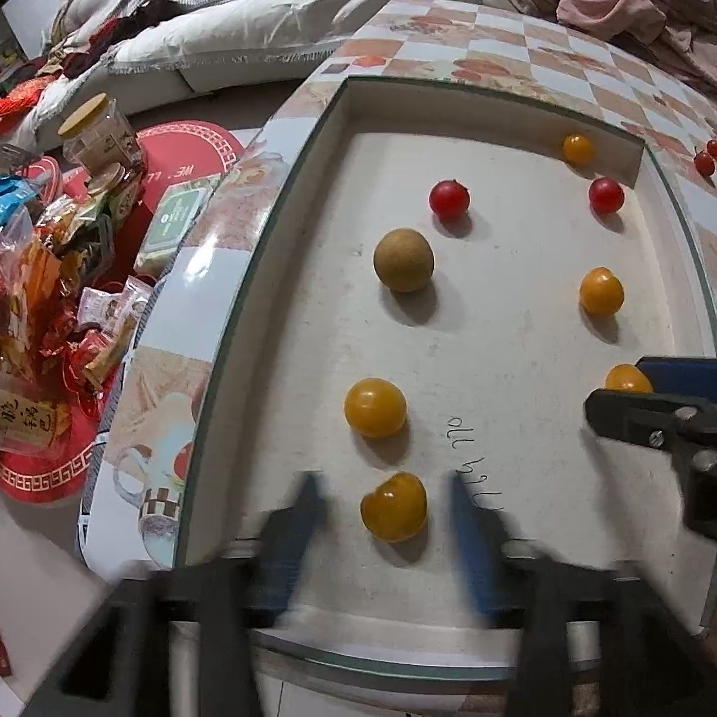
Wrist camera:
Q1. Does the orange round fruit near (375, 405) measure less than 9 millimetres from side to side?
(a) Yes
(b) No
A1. (b)

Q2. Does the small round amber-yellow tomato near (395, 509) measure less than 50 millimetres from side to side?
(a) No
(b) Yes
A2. (b)

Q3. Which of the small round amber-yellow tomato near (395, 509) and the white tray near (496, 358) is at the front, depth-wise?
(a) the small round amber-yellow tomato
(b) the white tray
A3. (a)

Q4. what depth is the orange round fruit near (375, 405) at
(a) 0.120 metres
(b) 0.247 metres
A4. (a)

